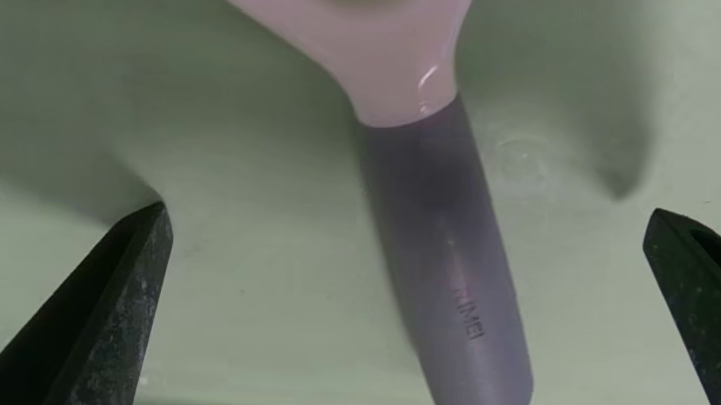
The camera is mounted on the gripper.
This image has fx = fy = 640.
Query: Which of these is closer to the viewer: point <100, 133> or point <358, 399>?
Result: point <100, 133>
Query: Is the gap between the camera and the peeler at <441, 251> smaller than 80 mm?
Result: no
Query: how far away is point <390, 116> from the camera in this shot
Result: 101 mm
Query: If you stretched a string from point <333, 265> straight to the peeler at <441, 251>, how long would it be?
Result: 31 mm
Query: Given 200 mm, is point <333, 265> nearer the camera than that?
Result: yes
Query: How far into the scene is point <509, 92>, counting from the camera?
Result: 116 mm
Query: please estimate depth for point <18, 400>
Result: 76 mm
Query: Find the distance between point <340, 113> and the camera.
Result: 114 mm
